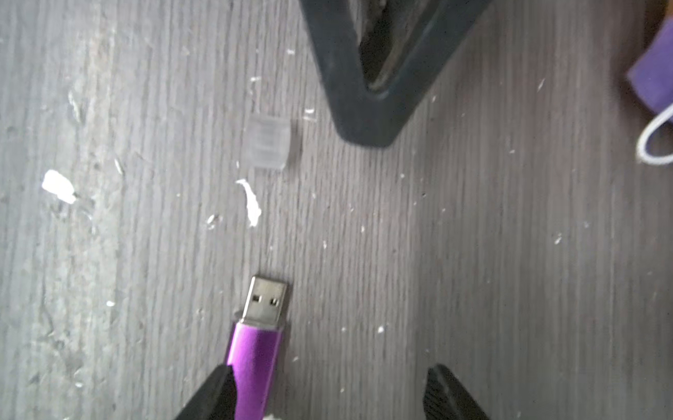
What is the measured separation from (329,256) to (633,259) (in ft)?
0.441

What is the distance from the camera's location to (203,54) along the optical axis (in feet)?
0.388

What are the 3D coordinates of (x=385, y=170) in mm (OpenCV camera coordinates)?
(18, -14, 131)

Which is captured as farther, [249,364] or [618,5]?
[618,5]

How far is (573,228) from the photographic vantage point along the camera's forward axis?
0.146m

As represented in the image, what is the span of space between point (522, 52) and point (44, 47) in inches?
6.91

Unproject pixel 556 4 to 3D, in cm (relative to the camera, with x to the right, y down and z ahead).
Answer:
(9.4, -8.2, 14.2)

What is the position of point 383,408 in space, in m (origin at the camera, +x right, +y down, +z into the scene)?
(0.017, 0.068, 0.134)

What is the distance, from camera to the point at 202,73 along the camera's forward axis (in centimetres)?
11.8

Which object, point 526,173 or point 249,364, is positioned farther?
point 526,173

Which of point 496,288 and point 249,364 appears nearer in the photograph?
point 249,364

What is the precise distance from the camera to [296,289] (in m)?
0.127

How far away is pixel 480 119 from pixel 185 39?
114 mm

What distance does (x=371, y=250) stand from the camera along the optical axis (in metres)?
0.131

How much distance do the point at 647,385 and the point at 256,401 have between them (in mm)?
165

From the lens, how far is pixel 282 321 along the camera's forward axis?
124mm

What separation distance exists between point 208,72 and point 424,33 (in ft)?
0.254

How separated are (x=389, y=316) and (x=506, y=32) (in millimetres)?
117

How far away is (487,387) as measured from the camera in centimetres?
14.1

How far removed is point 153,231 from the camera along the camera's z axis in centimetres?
11.7

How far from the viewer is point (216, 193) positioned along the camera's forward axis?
121mm
